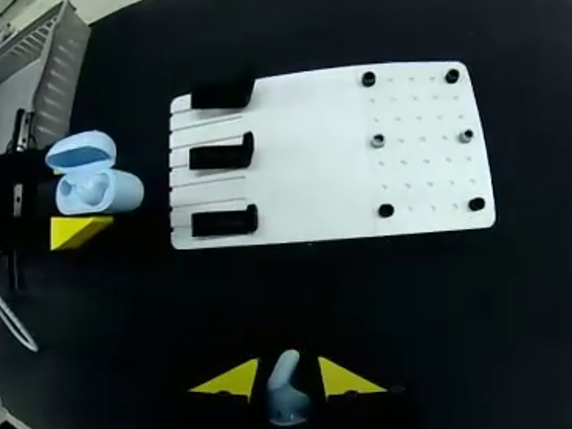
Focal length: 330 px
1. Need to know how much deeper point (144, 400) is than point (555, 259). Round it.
0.07 metres more distance.
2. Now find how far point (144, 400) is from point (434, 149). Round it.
About 0.39 metres apart.
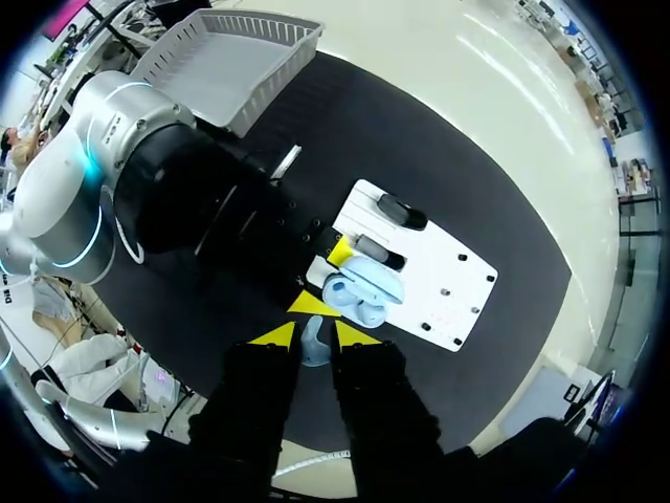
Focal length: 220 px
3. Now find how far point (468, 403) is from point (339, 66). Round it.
About 0.71 metres apart.
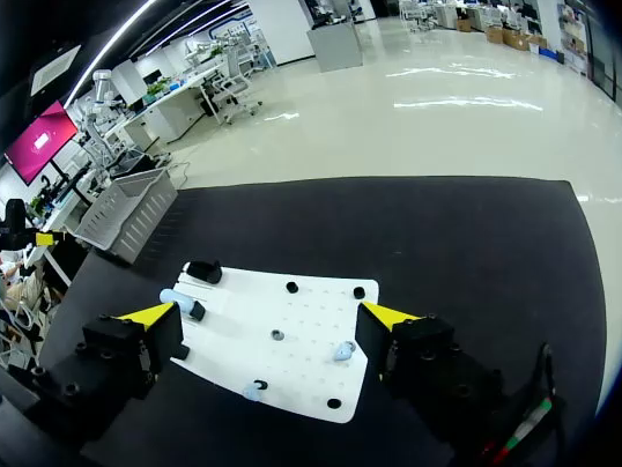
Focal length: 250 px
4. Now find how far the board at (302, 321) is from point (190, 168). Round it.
About 2.62 metres apart.
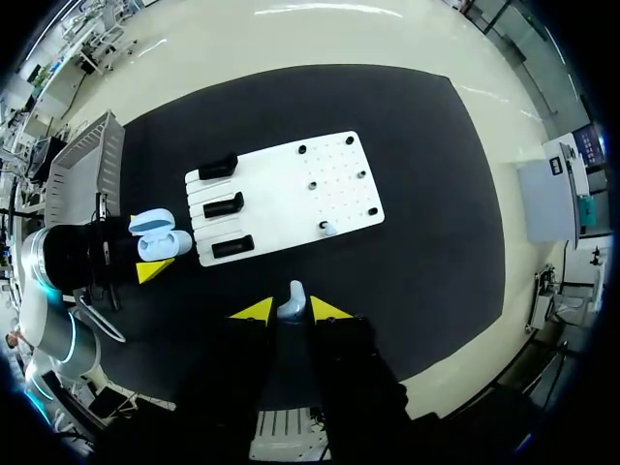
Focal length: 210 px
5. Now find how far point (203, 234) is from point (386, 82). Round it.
About 0.46 metres apart.
